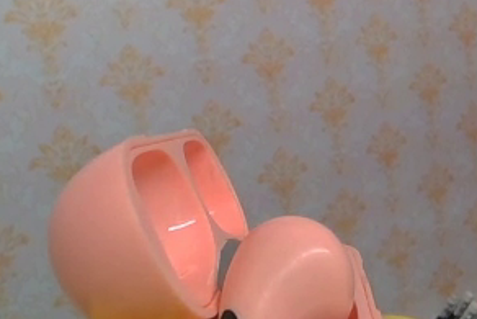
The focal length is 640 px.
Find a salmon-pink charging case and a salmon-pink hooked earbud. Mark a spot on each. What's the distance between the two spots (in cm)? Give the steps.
Salmon-pink charging case: pixel (141, 223), depth ≈ 6.2 cm
Salmon-pink hooked earbud: pixel (286, 296), depth ≈ 7.1 cm
Offset in the image plane ≈ 1.7 cm
Depth offset = 7.1 - 6.2 = 0.9 cm
Total distance = √(offset in the image plane² + depth offset²) = √(1.7² + 0.9²) = 1.9 cm
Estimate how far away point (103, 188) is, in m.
0.065
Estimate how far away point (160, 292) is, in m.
0.064
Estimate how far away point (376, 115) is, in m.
0.735
